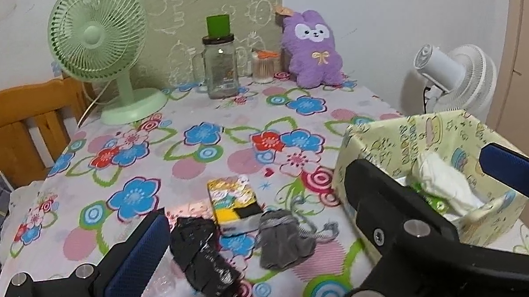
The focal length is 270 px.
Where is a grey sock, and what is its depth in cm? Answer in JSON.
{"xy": [284, 241], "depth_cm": 24.1}
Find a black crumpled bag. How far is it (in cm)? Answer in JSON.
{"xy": [205, 258], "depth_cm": 22.1}
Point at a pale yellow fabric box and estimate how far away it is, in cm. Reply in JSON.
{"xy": [384, 144], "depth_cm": 29.5}
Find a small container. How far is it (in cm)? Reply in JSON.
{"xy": [265, 65], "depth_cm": 65.7}
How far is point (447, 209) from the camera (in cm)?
26.4
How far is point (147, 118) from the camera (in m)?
0.55
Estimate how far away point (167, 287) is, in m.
0.22
